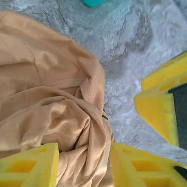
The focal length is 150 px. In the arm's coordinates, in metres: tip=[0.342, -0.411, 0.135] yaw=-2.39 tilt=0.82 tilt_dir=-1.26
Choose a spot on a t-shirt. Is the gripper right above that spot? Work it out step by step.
T-shirt: pixel (34, 89)
Going straight down, the gripper lands at: (47, 144)
Gap right in the picture ~ -0.025 m
Gap up in the picture ~ 0.059 m
Picture right, in the arm's axes = (cos(yaw), sin(yaw)) = (cos(-2.39), sin(-2.39)) = (-0.731, -0.683)
Picture up, in the arm's axes = (-sin(yaw), cos(yaw)) = (0.683, -0.731)
Move = gap right * picture right + gap up * picture up = -0.025 * (-0.731, -0.683) + 0.059 * (0.683, -0.731) = (0.059, -0.026) m
Target = tip + move = (0.342, -0.411) + (0.059, -0.026) = (0.401, -0.437) m
Length of the move = sqrt(0.059**2 + (-0.026)**2) = 0.064 m
Lined up (within 0.02 m)? 0.064 >= 0.02, so no
